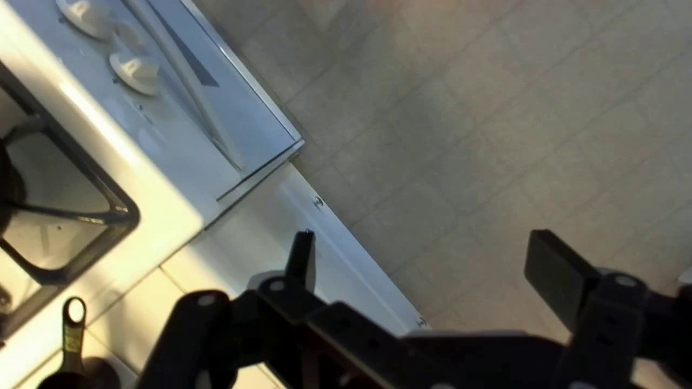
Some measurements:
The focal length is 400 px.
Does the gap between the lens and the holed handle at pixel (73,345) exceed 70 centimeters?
No.
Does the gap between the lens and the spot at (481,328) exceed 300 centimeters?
No.
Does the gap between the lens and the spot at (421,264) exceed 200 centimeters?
No.
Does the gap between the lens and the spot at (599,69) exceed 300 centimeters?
No.
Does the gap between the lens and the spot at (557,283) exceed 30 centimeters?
No.
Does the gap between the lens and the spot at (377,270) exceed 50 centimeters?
Yes.
